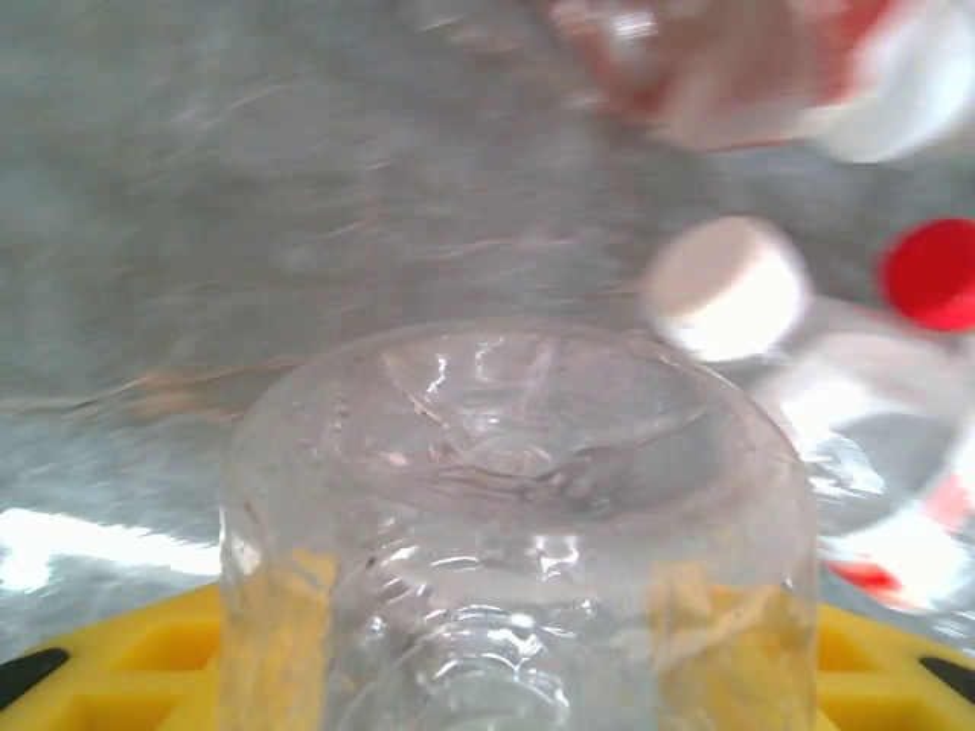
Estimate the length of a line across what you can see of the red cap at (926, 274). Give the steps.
Real size ≈ 3.2 cm
Endpoints: (926, 223), (926, 328)
Size in the image = 328 - 223 = 105 px
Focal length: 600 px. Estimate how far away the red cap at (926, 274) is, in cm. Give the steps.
Distance from the camera = focal length × real size / size in the image = 600 × 3.2 / 105 = 18.3 cm
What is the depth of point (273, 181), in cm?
12.5
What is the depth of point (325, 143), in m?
0.13
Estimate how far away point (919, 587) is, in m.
0.16
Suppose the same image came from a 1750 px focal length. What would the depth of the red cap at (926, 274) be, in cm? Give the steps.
Distance from the camera = focal length × real size / size in the image = 1750 × 3.2 / 105 = 53.3 cm
